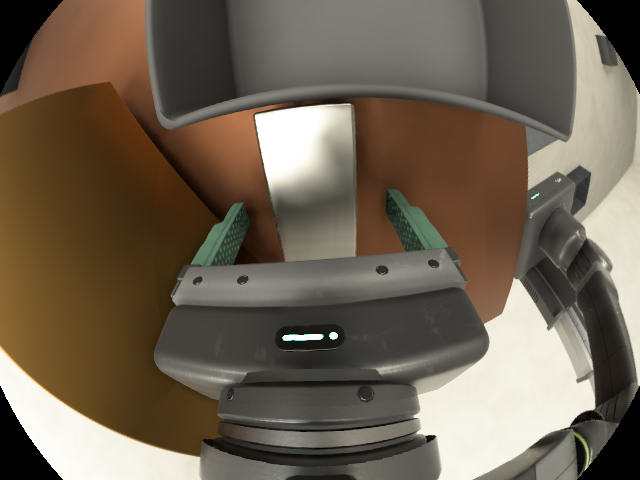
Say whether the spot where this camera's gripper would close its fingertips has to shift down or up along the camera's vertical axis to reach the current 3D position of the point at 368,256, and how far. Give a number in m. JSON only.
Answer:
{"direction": "down", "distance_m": 0.033}

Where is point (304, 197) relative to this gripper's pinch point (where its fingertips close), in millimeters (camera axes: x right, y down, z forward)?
(-5, 3, -45)

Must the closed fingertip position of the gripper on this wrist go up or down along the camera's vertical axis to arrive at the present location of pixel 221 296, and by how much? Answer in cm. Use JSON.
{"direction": "down", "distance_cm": 4.6}

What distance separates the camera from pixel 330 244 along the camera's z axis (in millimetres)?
137

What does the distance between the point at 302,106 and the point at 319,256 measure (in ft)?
0.309

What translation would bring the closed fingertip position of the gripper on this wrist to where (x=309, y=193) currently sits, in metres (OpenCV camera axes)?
(-0.002, 0.001, -0.047)

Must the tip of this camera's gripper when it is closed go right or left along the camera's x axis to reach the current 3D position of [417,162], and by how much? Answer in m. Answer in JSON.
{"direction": "right", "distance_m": 0.083}

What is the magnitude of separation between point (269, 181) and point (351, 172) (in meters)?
0.044

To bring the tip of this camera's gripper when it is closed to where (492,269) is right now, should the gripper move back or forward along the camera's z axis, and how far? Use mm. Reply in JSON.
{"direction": "forward", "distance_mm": 78}

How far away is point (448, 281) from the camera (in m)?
0.063

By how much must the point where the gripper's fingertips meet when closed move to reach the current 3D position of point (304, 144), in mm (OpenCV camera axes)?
(-4, -21, -63)

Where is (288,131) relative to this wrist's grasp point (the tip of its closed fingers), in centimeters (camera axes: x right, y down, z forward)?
(-1.2, -2.7, -6.8)

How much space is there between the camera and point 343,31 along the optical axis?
0.089 m

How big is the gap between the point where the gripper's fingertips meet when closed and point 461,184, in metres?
0.138

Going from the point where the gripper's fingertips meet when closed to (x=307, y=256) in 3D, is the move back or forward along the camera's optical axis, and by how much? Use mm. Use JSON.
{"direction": "back", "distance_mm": 18}

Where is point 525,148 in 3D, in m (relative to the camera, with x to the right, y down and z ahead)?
(0.215, -0.096, 0.131)

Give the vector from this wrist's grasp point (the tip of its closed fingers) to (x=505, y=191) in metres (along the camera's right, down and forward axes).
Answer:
(0.205, -0.026, 0.002)

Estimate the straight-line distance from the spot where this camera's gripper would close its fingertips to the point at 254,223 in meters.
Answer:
0.061

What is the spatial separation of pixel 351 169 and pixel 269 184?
0.148 feet

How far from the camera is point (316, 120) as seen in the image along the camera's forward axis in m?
0.091
